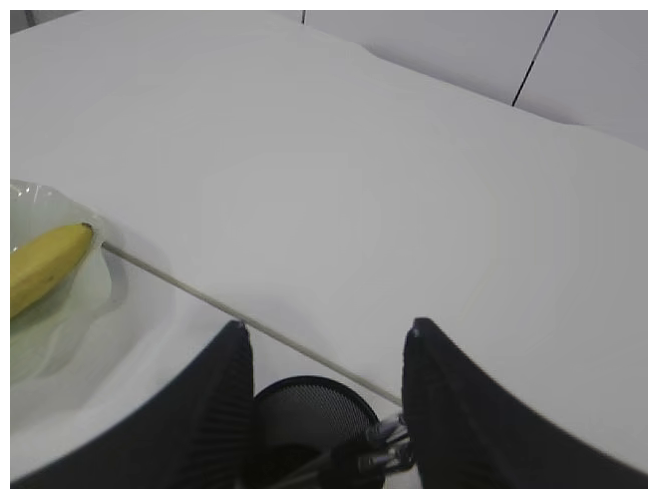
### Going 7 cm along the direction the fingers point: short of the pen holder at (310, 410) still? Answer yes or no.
yes

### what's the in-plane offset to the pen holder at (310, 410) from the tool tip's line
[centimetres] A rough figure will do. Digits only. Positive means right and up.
-1, -16

